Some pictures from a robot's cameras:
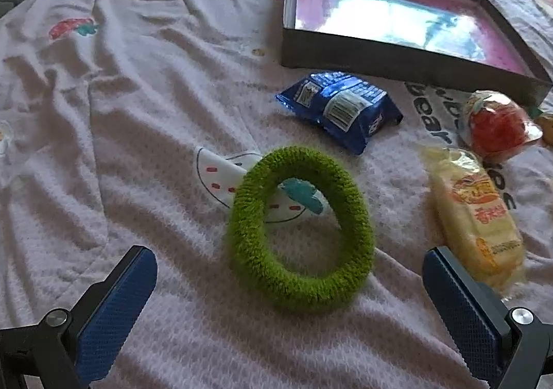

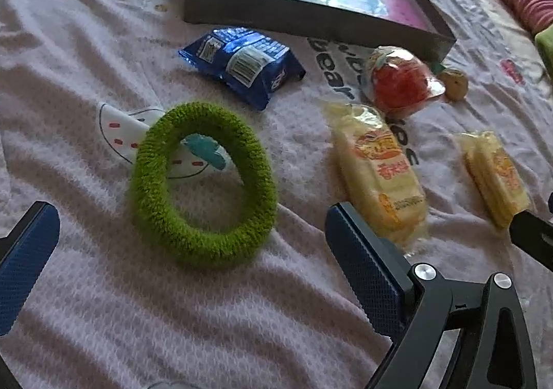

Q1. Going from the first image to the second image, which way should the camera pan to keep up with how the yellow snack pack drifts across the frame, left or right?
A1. Left.

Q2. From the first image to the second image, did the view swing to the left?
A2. No.

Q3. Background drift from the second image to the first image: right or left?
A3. Right.

